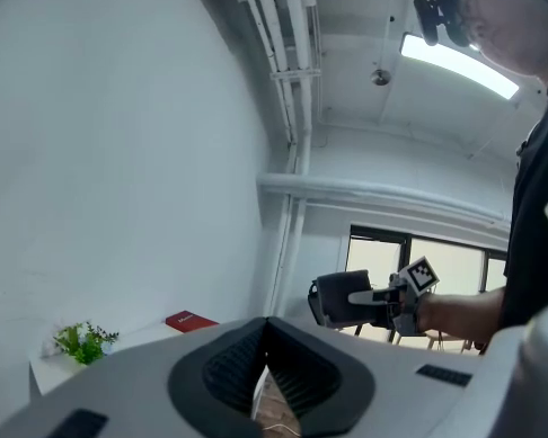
### In this photo, does point (285, 298) lie less than 2.9m from the point the shot was taken from? Write 1 for yes and 0 for no.
1

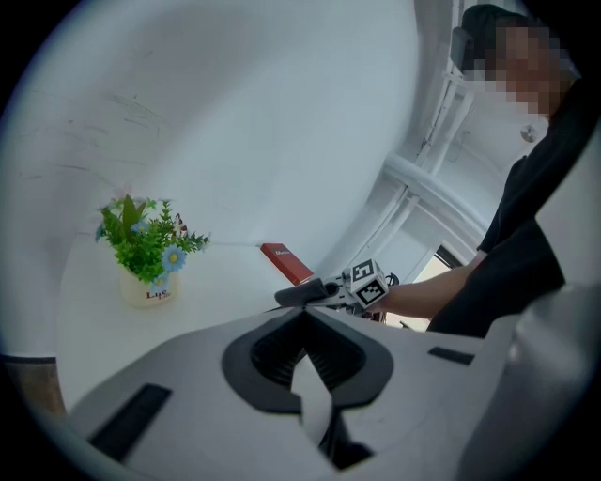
### In this photo, does point (409, 210) lie less than 3m from the point the shot was taken from? Write 1 for yes and 0 for no.
1

